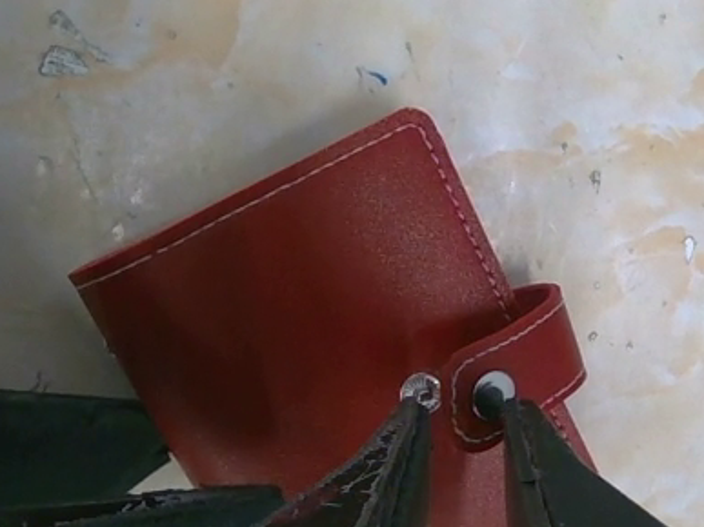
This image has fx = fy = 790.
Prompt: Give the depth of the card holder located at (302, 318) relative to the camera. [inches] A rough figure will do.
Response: 6 in

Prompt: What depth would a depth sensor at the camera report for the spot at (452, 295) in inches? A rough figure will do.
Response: 6 in

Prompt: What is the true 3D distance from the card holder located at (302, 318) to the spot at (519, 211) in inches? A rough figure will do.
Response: 2 in

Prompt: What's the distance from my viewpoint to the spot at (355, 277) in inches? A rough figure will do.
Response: 6 in

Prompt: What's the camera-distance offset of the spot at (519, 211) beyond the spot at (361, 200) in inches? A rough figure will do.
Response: 1 in

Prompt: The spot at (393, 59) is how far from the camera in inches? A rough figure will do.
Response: 7 in

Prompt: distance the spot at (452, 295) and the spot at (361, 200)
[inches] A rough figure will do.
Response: 1 in

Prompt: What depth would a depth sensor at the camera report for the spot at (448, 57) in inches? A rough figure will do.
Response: 7 in

